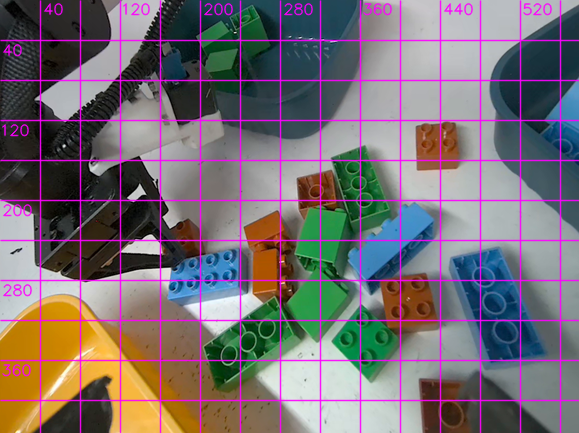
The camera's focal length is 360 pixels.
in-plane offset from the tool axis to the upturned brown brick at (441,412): right by 8.8 centimeters; down by 11.0 centimeters
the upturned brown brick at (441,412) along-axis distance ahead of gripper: 6.7 centimeters
